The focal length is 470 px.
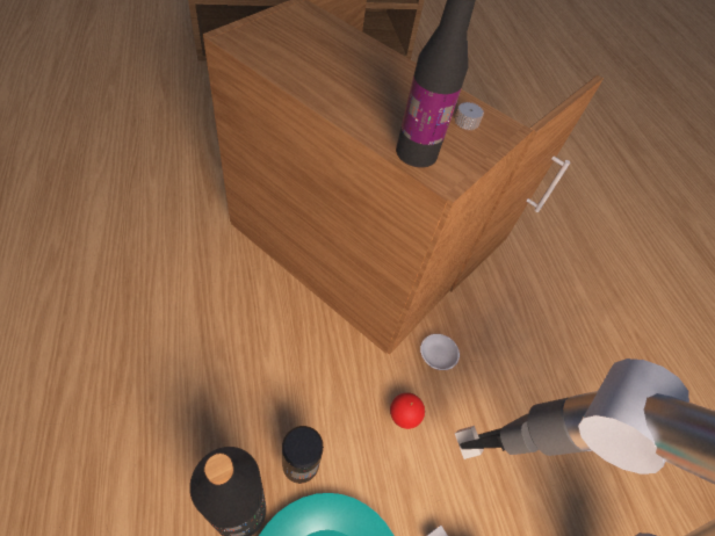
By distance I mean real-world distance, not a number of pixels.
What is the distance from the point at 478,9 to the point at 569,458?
1772 millimetres

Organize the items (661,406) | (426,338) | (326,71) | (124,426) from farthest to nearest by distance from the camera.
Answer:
(426,338) > (124,426) > (326,71) > (661,406)

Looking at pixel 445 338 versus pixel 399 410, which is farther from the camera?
pixel 445 338

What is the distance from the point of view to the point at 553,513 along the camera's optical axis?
0.850m

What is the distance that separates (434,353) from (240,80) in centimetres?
64.5

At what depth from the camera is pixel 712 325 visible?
114.5 centimetres

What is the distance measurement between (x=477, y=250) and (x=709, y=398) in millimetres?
606

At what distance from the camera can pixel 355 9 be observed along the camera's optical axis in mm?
1065

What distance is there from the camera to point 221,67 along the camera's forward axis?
0.787 meters

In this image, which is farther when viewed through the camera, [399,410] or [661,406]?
[399,410]

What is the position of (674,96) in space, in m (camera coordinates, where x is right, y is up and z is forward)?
(1.169, 0.630, 1.744)

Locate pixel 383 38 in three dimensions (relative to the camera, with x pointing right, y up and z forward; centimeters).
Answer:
(9.4, 81.8, 169.2)

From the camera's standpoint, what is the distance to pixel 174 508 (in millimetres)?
780

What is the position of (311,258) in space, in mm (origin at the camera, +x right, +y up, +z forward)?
(-93, 20, 965)

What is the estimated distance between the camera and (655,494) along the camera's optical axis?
892 mm

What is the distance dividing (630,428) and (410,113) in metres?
0.443

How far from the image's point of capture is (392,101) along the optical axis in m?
0.730

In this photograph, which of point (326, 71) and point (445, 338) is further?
point (445, 338)

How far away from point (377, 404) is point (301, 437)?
21.7 cm

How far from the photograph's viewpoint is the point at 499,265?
1.173m

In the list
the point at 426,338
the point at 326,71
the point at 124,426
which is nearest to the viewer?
the point at 326,71

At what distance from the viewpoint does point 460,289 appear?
1114 mm

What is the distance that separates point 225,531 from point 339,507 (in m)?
0.205
